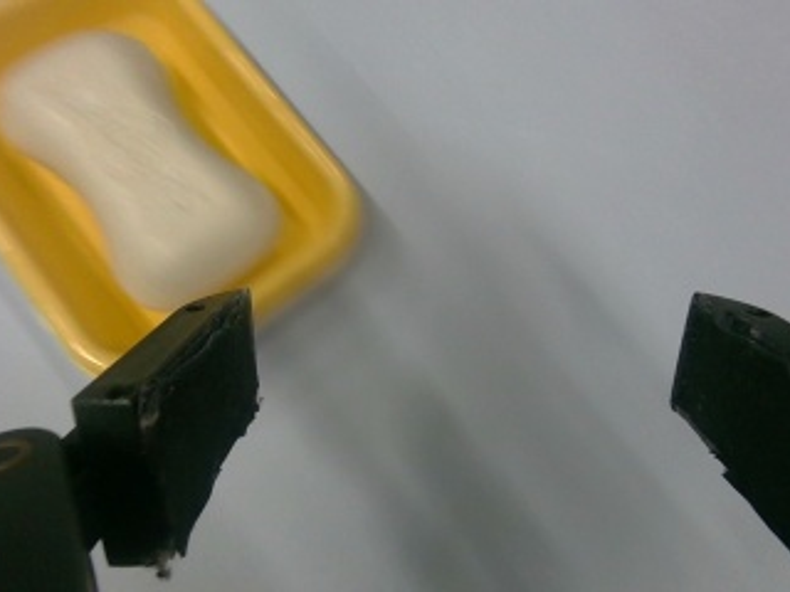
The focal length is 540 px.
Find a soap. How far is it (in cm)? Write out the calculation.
Location: (87, 109)
Edge pixels: (46, 47), (228, 280)
Size in the image = √((228 − 46)² + (280 − 47)²) = 296 px
True size ≈ 8.9 cm
Depth = focal length × true size ÷ size in the image = 540 × 8.9 ÷ 296 = 16.2 cm
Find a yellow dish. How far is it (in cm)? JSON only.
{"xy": [35, 220], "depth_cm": 16.6}
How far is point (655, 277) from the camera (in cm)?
21.6
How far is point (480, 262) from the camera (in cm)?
20.6
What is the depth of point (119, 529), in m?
0.066
